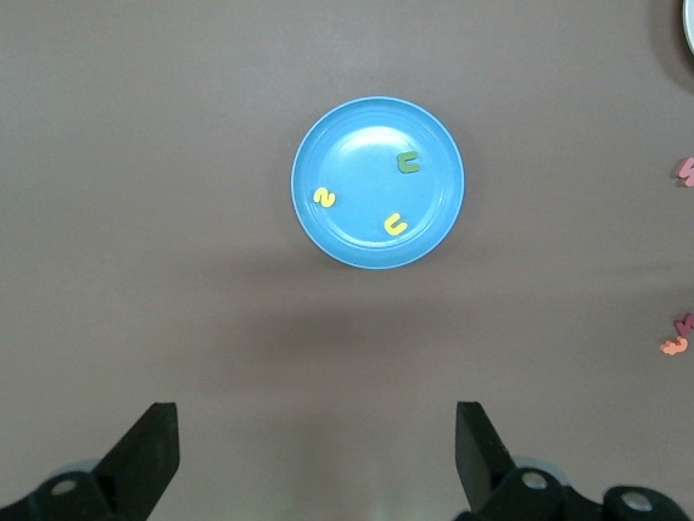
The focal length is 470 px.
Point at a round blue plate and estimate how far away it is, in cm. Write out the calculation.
Location: (357, 156)
Opposite edges: (317, 122), (439, 244)
Size in the image = √((439 − 317)² + (244 − 122)²) = 173 px
Actual size ≈ 20.0 cm
Distance = focal length × actual size / size in the image = 470 × 20.0 / 173 = 54.3 cm
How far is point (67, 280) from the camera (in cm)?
58.5
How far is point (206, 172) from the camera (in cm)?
56.1
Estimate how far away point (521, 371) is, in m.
0.608
